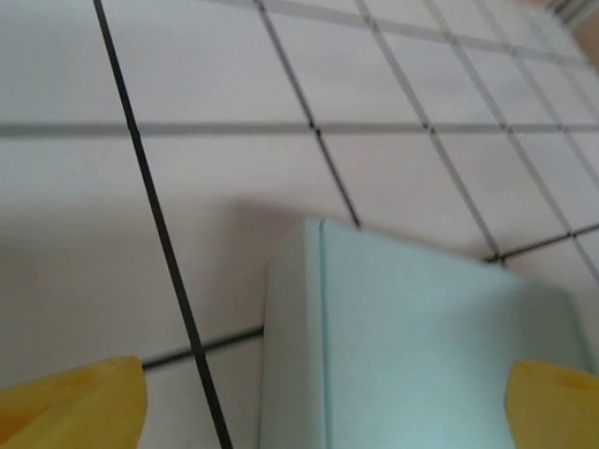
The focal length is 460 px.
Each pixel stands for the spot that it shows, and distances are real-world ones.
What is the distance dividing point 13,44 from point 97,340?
13.2cm

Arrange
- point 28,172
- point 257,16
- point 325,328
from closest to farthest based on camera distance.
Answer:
point 325,328
point 28,172
point 257,16

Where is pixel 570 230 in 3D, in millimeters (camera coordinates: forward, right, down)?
(341, 210, 5)

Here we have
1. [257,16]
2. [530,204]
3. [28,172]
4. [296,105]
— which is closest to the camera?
[28,172]

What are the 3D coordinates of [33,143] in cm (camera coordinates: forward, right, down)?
(17.9, -10.2, -3.1)

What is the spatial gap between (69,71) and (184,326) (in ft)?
0.403

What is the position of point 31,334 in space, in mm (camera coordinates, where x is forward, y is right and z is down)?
(149, -86, 35)

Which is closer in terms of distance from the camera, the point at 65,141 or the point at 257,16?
the point at 65,141

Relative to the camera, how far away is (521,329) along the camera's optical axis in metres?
0.196

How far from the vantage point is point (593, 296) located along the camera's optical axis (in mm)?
313

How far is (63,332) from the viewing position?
6.04 inches

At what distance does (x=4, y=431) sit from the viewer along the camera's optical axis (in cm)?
7.6

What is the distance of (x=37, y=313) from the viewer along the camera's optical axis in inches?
6.00

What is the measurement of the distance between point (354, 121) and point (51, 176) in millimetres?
170

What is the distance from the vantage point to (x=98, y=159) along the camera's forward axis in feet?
0.617

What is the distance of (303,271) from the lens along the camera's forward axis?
0.164 metres

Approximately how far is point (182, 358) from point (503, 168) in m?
0.276

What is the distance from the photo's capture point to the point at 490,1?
49.6 cm

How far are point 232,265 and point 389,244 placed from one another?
66 millimetres

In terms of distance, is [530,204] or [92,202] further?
[530,204]

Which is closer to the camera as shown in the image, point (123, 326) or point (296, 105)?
point (123, 326)

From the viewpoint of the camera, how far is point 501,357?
0.182 m

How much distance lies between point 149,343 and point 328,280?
0.221ft
